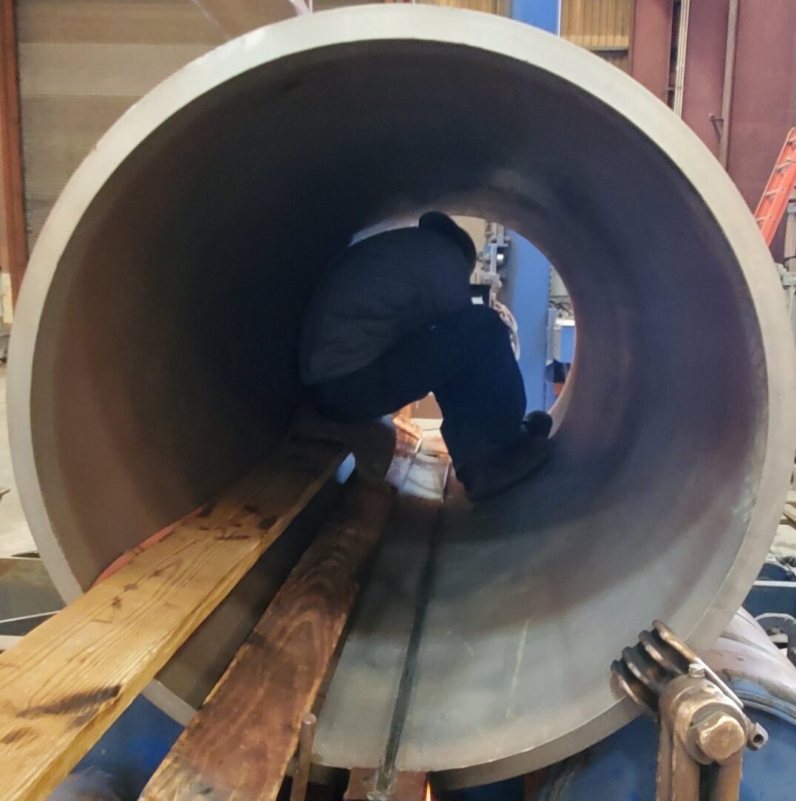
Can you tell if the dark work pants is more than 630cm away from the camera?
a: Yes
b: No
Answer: b
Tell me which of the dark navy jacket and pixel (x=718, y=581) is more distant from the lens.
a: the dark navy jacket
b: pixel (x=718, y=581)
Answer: a
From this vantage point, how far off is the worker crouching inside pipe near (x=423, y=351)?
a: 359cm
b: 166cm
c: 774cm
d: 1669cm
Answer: a
